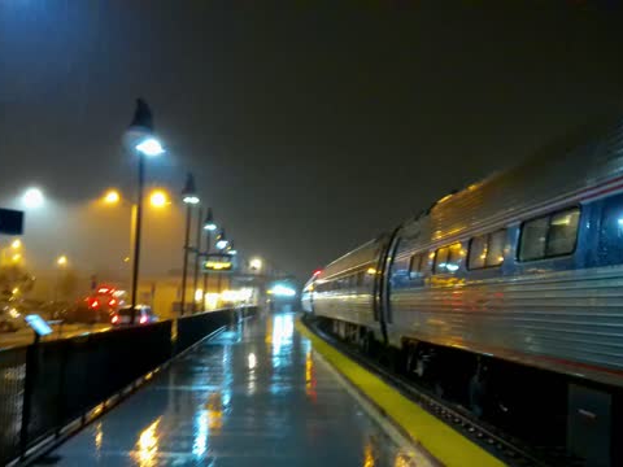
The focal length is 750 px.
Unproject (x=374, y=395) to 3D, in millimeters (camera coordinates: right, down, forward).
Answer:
(1071, 2754, 12783)

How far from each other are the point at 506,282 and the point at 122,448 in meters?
5.04

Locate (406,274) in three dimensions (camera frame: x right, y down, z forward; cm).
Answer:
(200, 86, 1574)

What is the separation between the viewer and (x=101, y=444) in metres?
8.65

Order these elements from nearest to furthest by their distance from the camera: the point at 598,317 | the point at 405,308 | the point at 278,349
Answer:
1. the point at 598,317
2. the point at 405,308
3. the point at 278,349

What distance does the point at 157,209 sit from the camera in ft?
172

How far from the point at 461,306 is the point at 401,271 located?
502 centimetres

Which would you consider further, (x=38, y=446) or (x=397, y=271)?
(x=397, y=271)

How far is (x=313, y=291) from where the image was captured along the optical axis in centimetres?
4651

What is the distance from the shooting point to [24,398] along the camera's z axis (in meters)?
7.72

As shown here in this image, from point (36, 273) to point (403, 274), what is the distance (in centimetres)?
4861

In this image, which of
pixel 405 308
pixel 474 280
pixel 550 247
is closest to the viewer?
pixel 550 247

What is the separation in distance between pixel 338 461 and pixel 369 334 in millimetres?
14878

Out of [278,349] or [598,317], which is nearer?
[598,317]

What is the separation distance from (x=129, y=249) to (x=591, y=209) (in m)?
52.8

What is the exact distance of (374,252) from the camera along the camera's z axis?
2115 cm

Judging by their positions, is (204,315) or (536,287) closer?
(536,287)

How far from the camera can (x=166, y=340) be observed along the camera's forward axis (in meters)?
18.3

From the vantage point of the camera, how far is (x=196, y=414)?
10.8 m

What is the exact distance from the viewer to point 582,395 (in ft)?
24.7

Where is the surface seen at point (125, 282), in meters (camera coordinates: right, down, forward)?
(-15.68, 4.10, 62.69)

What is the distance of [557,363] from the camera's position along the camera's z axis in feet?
25.6

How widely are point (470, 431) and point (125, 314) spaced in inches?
920
